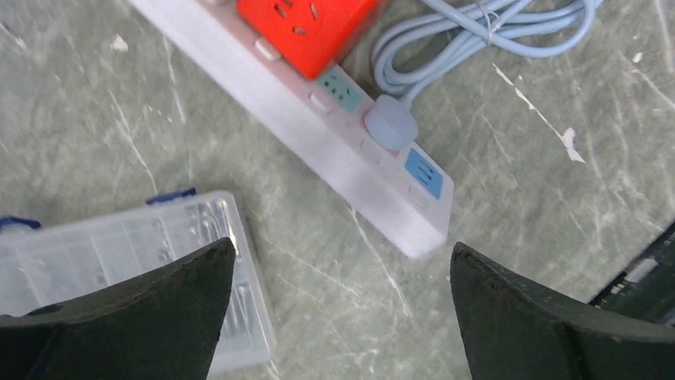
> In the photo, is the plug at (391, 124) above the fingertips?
Yes.
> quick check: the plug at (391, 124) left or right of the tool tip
Right.
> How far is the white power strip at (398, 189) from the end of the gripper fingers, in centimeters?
8.2 cm.
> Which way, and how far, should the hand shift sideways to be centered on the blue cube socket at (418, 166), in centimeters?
4.9 cm right.
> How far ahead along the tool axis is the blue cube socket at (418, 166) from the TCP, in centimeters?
10.3 cm.
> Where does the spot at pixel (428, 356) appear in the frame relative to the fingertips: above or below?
Below.
